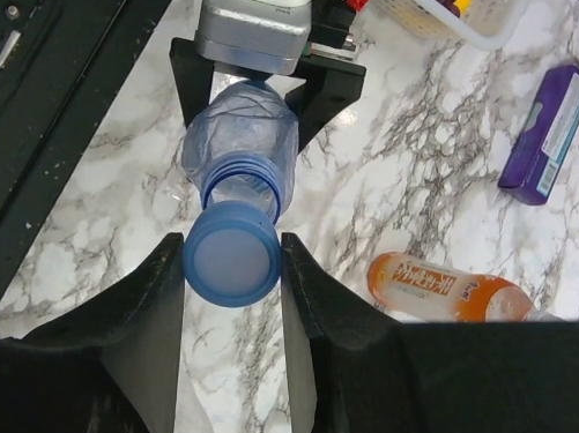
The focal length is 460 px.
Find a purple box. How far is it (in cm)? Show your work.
Location: (546, 136)
Edges: (519, 199), (578, 60)
Size in the image = √((578 - 519)² + (199 - 60)²) = 151 px
True size ≈ 20.4 cm
Depth = focal length · true size / size in the image = 460 · 20.4 / 151 = 62.1 cm
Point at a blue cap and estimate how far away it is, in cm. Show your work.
Location: (232, 246)
Edges: (231, 201), (231, 306)
Size in the image = 306 - 201 = 105 px
True size ≈ 3.3 cm
Depth = focal length · true size / size in the image = 460 · 3.3 / 105 = 14.5 cm
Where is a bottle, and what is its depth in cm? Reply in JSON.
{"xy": [224, 162], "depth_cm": 18.5}
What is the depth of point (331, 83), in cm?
23.2
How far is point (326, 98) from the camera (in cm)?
24.1
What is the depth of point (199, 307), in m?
0.474
